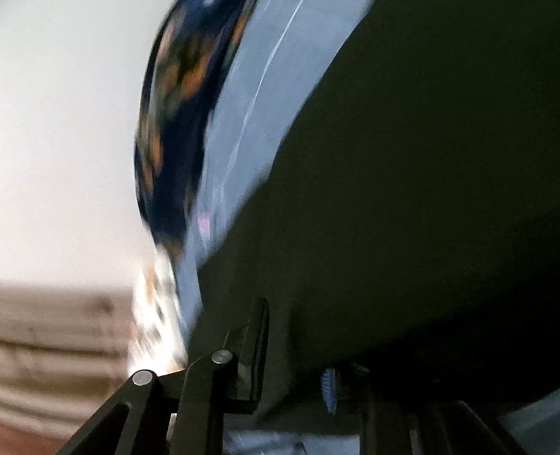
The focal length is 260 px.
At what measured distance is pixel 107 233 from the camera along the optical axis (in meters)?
0.845

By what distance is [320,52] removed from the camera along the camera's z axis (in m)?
0.165

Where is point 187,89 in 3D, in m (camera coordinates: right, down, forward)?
(-0.165, -0.246, 0.398)

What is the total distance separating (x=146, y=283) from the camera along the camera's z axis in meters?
0.951

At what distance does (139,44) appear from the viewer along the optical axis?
0.427 meters

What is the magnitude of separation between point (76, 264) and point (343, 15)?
4.123 ft

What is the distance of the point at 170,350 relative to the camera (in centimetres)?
73.0

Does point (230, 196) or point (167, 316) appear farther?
point (167, 316)

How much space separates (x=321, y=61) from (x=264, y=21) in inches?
7.95

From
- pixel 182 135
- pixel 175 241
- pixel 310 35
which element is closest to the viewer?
pixel 310 35

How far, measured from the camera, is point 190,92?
0.402 meters

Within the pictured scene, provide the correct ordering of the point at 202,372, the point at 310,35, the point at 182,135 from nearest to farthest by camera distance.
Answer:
the point at 202,372 < the point at 310,35 < the point at 182,135

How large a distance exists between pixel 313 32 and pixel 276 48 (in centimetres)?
7.6

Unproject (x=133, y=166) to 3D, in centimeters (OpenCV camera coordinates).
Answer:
(-44.3, -18.7, 68.8)

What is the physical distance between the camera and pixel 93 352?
2.987 feet

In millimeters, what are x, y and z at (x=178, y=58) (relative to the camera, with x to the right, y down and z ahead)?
(-180, -299, 366)

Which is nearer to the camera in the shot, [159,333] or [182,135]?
[182,135]

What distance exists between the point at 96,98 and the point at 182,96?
1.061 feet

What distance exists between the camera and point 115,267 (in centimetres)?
99.9

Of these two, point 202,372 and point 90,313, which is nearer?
point 202,372

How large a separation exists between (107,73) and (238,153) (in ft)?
1.605

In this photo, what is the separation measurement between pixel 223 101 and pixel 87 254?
3.002 ft

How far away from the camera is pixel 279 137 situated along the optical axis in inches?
8.58
